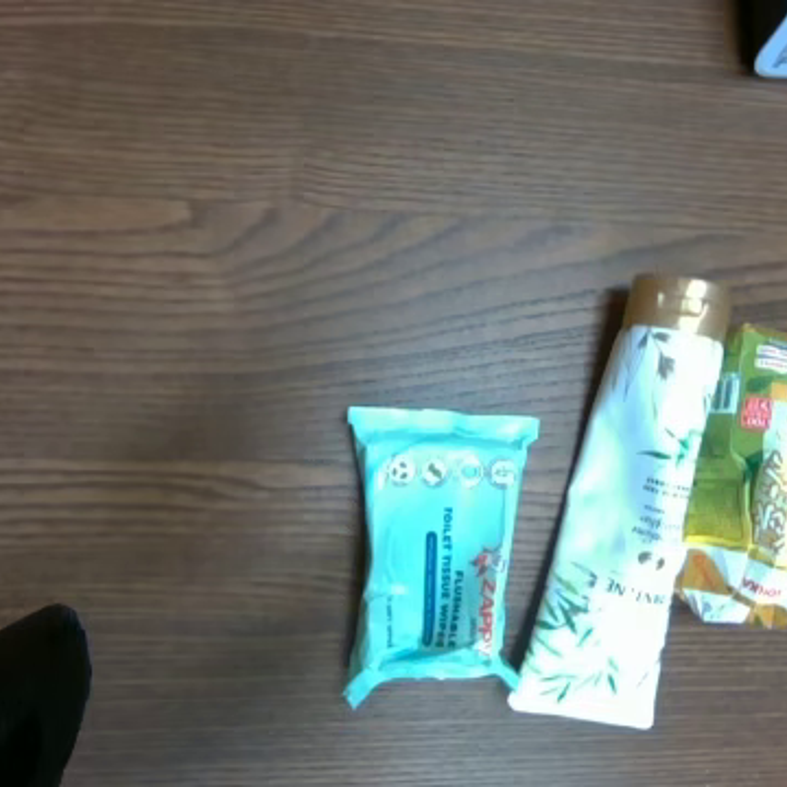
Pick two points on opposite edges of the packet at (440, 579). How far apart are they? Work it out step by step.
Physical span ≈ 11.7 cm
Edge pixels: (440, 679), (442, 412)
Apparent span = sqrt((442 - 440)^2 + (679 - 412)^2) = 267 px
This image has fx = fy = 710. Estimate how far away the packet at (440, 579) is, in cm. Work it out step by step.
Depth = focal length * physical span / apparent span = 710 * 11.7 / 267 = 31.1 cm
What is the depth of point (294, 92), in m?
0.347
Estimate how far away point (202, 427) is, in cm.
32.7
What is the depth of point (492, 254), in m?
0.355
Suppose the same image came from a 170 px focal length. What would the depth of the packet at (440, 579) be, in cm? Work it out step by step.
Depth = focal length * physical span / apparent span = 170 * 11.7 / 267 = 7.4 cm
